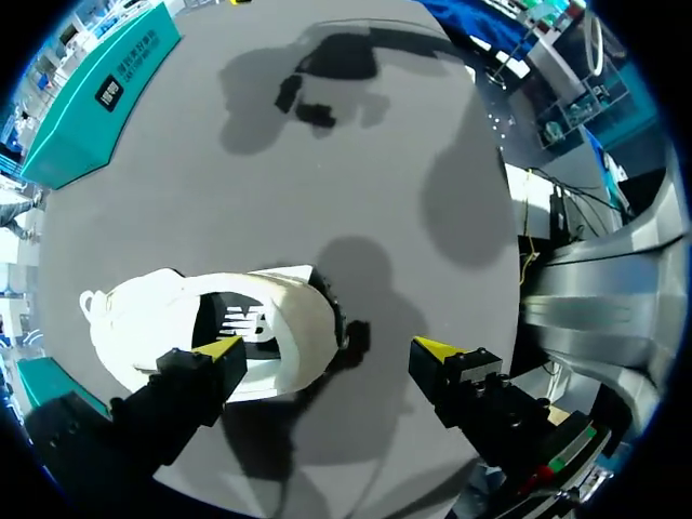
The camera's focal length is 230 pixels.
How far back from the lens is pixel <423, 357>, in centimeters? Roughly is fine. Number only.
9
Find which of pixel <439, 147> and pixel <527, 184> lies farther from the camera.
pixel <527, 184>
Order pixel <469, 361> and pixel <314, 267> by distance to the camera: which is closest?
pixel <469, 361>
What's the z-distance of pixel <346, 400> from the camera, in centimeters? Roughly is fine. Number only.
20
